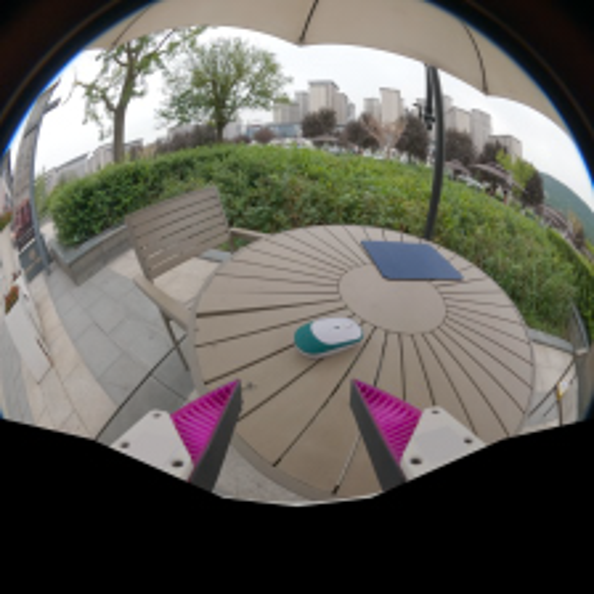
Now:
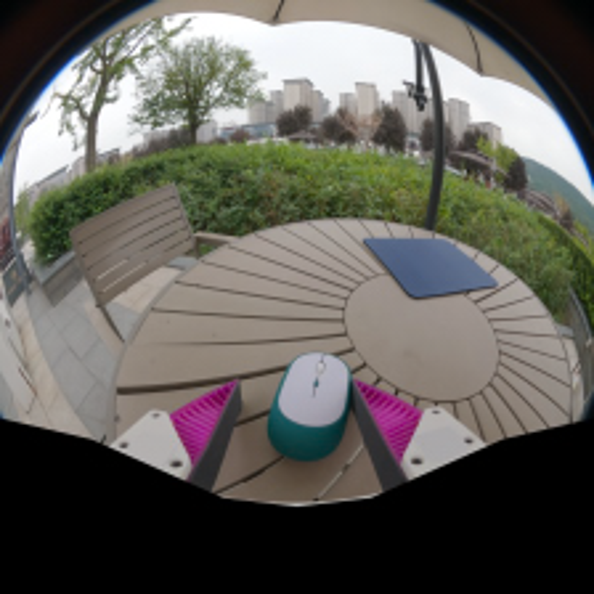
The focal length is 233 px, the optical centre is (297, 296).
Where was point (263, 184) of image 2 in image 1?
[288, 188]
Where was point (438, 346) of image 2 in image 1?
[396, 306]
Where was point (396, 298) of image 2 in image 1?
[374, 278]
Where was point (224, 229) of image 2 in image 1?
[249, 226]
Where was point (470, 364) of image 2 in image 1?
[418, 319]
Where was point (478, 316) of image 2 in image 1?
[436, 297]
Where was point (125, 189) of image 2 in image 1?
[155, 182]
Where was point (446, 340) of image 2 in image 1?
[403, 304]
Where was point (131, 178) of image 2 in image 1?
[160, 172]
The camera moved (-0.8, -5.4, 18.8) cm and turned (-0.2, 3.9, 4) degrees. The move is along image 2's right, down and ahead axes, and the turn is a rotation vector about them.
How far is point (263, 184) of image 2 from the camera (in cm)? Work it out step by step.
In image 1: (288, 188)
Lens distortion: too large to triangulate
Depth by eye ≈ 176.9 cm
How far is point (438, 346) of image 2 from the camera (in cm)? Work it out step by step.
In image 1: (396, 306)
Lens distortion: too large to triangulate
Depth by eye ≈ 23.3 cm
